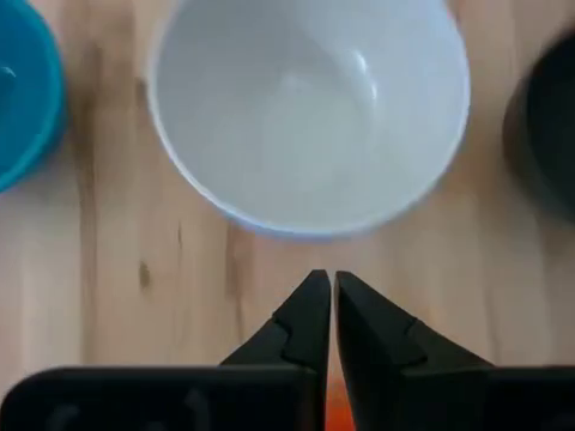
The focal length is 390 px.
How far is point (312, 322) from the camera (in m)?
0.073
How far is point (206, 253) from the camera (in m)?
0.294
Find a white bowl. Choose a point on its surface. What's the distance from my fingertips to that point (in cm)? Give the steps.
Where the fingertips would meet: at (332, 287), depth ~ 11.0 cm
White bowl: at (308, 95), depth ~ 25.3 cm
Ahead = object depth - fingertip depth = 25.3 - 11.0 = 14.3 cm
Right of the fingertips ~ -0.3 cm
Down from the fingertips ~ -10.0 cm
Total distance = sqrt(ahead**2 + right**2 + down**2) = sqrt(14.3**2 + (-0.3)**2 + (-10.0)**2) = 17.5 cm
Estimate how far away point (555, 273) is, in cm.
30.0
